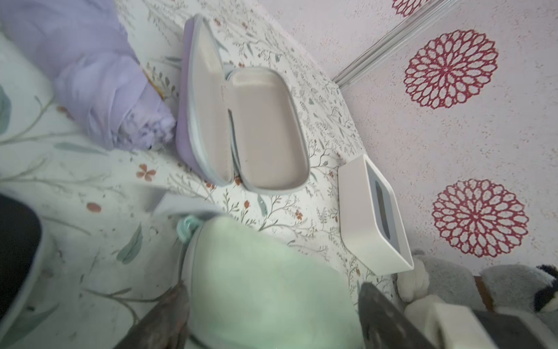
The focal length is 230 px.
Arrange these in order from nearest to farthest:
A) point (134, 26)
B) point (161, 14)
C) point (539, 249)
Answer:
point (134, 26)
point (161, 14)
point (539, 249)

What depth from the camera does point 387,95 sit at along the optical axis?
0.72m

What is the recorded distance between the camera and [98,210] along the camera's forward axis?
0.14 m

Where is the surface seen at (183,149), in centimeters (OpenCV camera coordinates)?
(-7.1, -1.7, 16.9)

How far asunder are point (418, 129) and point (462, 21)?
288 millimetres

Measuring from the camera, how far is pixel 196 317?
12.5 centimetres

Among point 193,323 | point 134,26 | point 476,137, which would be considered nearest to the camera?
point 193,323

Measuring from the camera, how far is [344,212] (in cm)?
37.7

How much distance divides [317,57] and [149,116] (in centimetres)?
68.4

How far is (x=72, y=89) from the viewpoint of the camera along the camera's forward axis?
0.416 ft

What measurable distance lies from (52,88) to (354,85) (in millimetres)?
808

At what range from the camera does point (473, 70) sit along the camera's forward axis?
22.62 inches

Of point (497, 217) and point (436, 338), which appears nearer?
point (436, 338)

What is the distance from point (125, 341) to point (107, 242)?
0.304ft

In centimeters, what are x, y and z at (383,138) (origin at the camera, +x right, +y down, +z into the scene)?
(32.8, -10.8, 70.9)

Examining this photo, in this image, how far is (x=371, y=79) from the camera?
2.485 feet

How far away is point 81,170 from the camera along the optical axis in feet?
0.46

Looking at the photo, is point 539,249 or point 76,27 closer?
point 76,27

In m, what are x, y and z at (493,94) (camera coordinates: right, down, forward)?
(0.520, -0.181, 0.543)

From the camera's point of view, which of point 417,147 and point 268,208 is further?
point 417,147

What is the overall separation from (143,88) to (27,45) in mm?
62

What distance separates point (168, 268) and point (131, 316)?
31mm

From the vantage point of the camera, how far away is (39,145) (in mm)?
131
